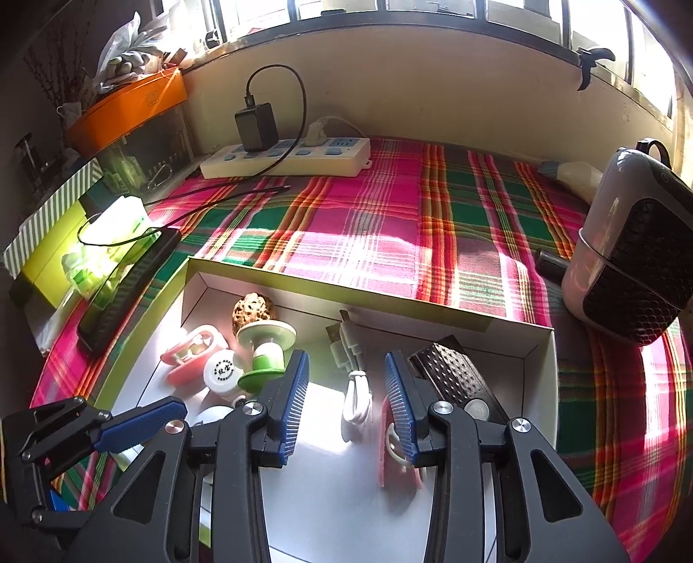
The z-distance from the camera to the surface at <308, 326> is 0.167 meters.
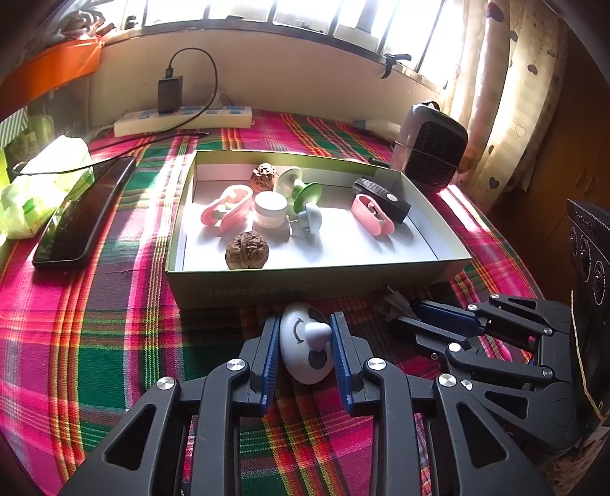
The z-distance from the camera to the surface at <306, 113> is 0.487 meters.
